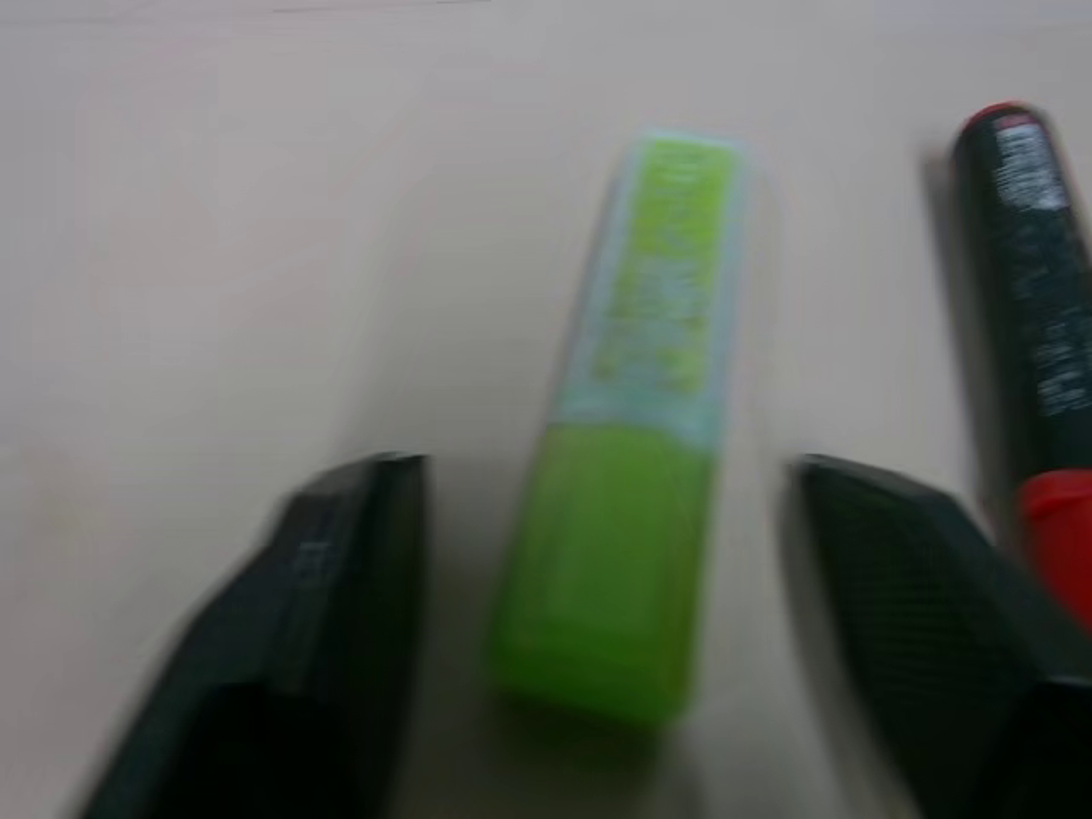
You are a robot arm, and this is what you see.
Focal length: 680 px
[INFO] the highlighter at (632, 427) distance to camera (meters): 0.090
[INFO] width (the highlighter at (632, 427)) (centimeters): 2.3
